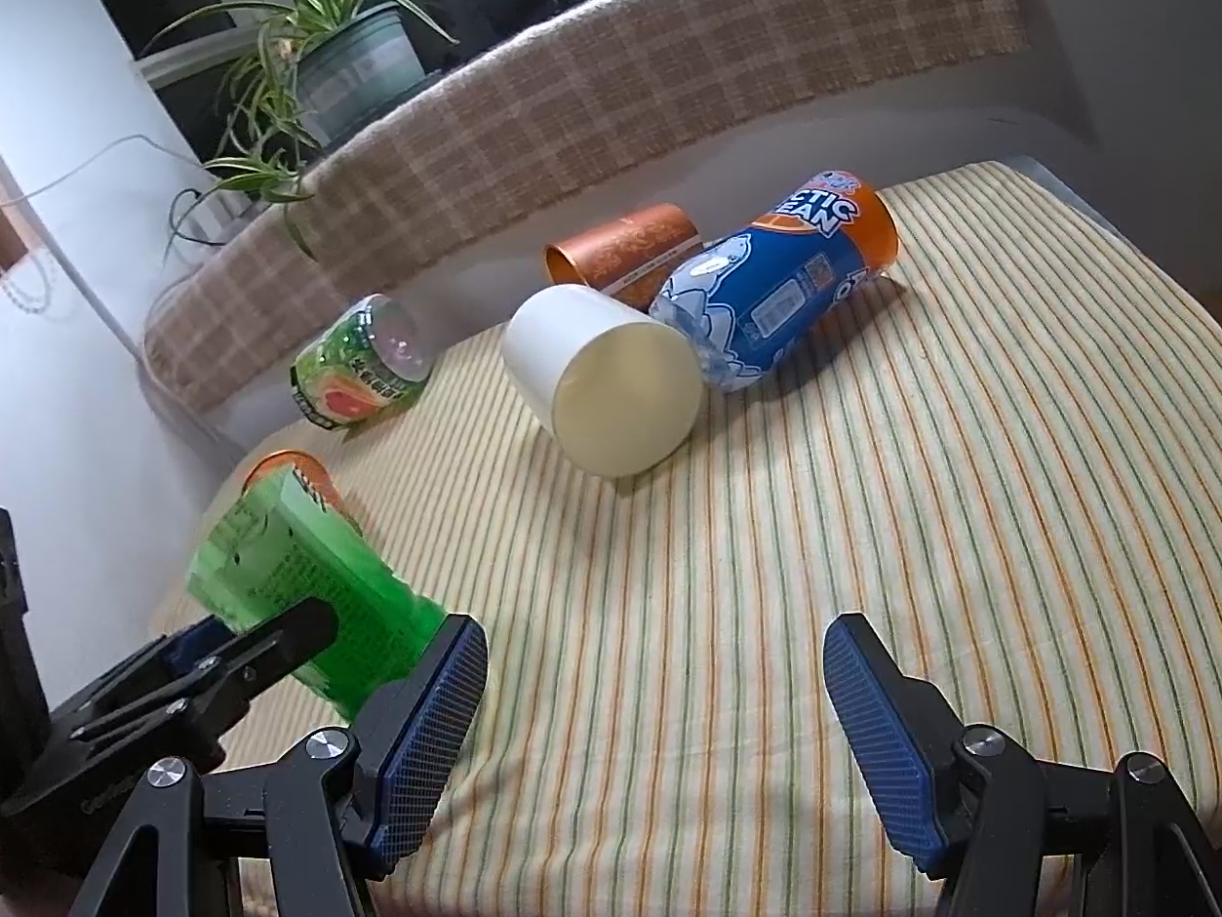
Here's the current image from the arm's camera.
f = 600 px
Q1. If the potted plant were pushed a little toward the left edge of the frame, would it get farther from the centre?
A1. yes

Q2. The potted plant would end up on which side, right or left, if the picture were turned through 180°?
A2. right

Q3. Suppose one were moved onto the camera's line of sight to the other, both keeping their distances. Which of the potted plant or the white cup would do the blocking?
A3. the white cup

